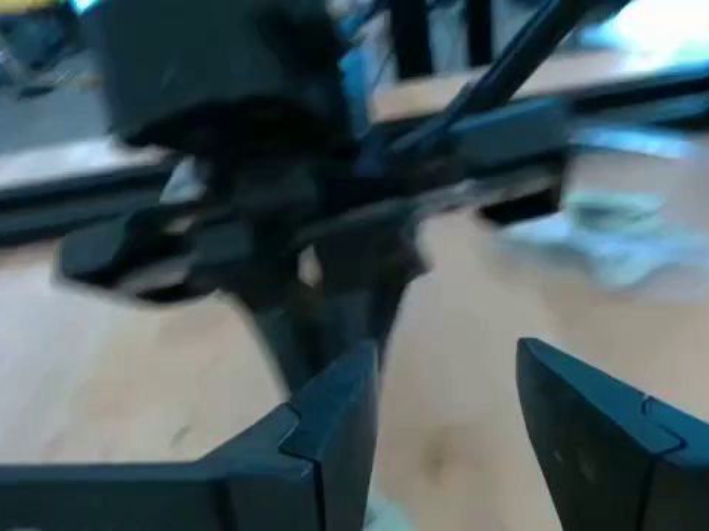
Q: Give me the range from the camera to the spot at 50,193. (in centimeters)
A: 44.1 cm
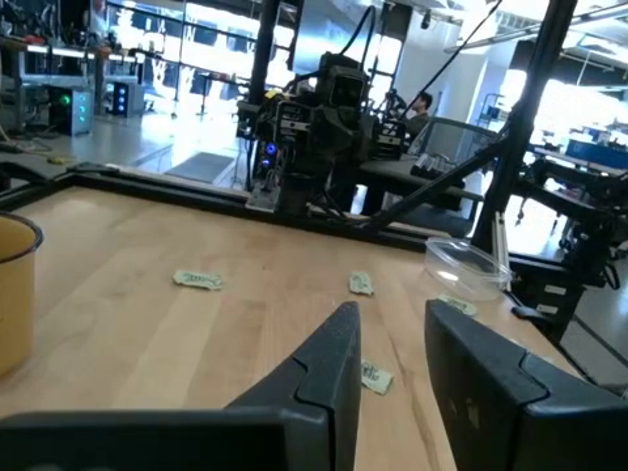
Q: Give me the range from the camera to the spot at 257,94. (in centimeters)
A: 128.8 cm
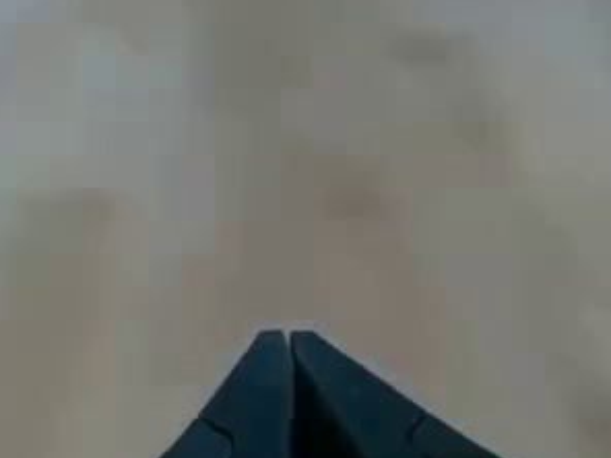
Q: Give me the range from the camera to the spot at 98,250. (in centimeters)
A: 22.8 cm
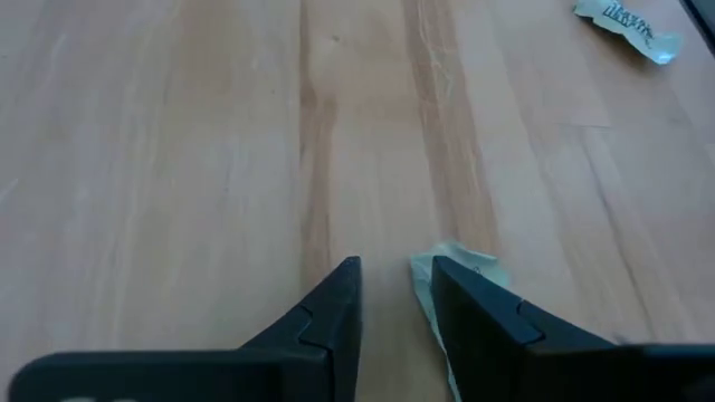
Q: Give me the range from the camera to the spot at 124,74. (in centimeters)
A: 13.3 cm
